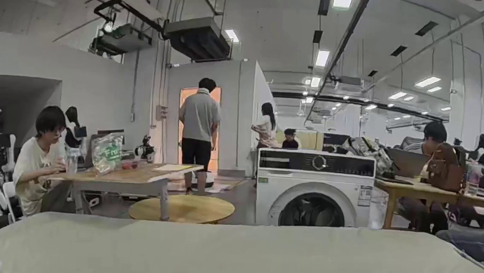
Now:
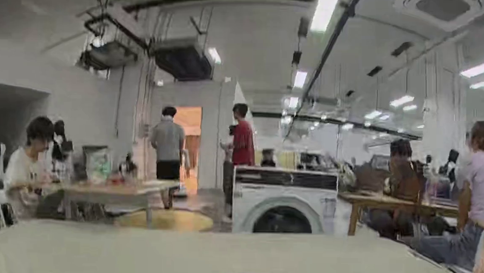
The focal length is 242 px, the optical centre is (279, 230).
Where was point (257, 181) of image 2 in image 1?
[285, 165]
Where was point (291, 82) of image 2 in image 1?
[313, 62]
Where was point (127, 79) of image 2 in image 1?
[142, 62]
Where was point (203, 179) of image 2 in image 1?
[223, 161]
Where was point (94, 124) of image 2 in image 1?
[109, 108]
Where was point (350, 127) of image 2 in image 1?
[373, 107]
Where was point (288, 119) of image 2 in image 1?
[309, 99]
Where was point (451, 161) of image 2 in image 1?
[481, 147]
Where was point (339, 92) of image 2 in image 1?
[362, 72]
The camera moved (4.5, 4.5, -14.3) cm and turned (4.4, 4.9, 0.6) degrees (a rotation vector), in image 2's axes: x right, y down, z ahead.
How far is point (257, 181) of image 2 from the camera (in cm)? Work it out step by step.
In image 1: (285, 165)
Lens distortion: small
With the camera's turn undone = (285, 165) rotated by (-4.4, -4.9, -0.6) degrees = (264, 185)
Disparity in x = 264 - 257 = 7 px, too small to triangulate
Estimated depth: about 129.5 cm
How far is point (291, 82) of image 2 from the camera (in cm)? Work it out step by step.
In image 1: (313, 62)
Lens distortion: too large to triangulate
Estimated depth: about 691.1 cm
